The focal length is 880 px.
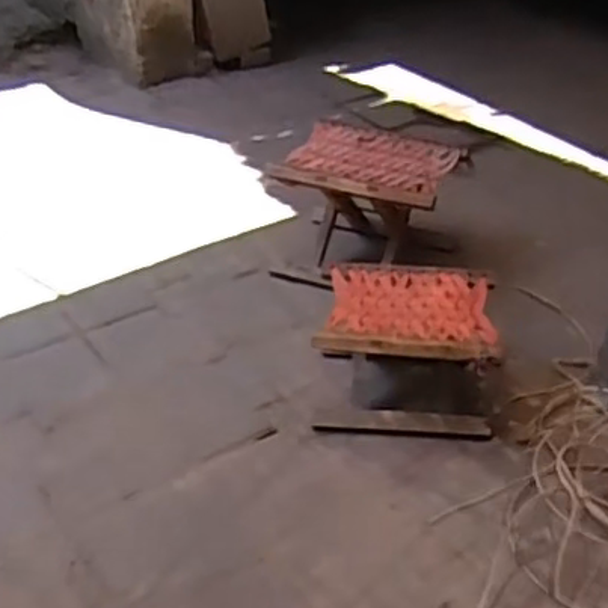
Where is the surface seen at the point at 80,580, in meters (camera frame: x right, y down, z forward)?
(-0.299, 0.371, 1.172)

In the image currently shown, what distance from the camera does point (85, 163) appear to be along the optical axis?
228.5 centimetres

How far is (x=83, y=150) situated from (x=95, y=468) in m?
1.241

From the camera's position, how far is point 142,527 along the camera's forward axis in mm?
1245

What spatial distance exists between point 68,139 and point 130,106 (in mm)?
277

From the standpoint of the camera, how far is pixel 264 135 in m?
2.454

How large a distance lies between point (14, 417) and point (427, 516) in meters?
0.694

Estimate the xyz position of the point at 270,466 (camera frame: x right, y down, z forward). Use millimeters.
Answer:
(-51, 251, 1344)

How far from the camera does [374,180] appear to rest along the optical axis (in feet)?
5.528

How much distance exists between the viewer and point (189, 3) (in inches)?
107.15

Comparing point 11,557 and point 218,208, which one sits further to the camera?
point 218,208

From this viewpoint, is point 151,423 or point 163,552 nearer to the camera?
point 163,552

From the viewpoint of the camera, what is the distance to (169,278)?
1.817 metres

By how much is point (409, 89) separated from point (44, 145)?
46.01 inches

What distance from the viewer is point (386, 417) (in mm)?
1421

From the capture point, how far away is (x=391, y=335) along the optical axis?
134.2 centimetres

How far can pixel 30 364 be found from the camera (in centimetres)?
158.8

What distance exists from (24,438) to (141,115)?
137.2cm

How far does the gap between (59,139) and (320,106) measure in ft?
2.691

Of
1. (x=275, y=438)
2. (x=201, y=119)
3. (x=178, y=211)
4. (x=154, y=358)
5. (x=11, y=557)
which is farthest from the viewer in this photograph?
(x=201, y=119)

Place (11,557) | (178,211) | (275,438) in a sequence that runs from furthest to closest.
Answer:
(178,211) > (275,438) > (11,557)

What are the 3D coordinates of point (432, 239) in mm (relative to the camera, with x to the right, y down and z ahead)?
(270, -135, 1853)

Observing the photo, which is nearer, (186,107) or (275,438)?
(275,438)
